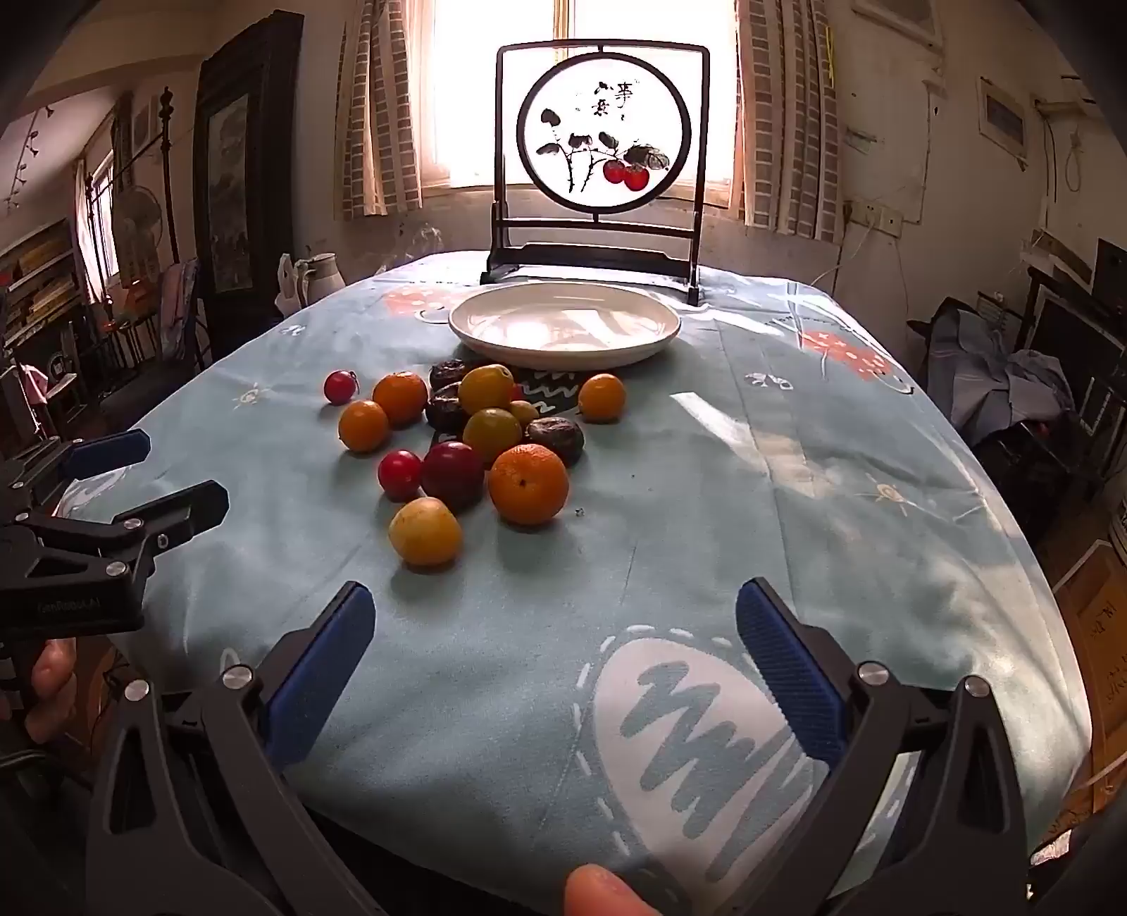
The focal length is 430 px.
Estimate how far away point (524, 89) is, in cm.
59.2
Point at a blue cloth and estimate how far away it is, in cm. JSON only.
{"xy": [557, 701], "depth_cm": 15.0}
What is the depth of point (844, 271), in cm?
102.9
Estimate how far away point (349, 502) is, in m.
0.259
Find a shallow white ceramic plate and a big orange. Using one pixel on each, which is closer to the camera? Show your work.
Shallow white ceramic plate: pixel (561, 325), depth: about 49.6 cm
Big orange: pixel (530, 485), depth: about 22.9 cm
Comparison: 22.9 < 49.6
Closer: big orange
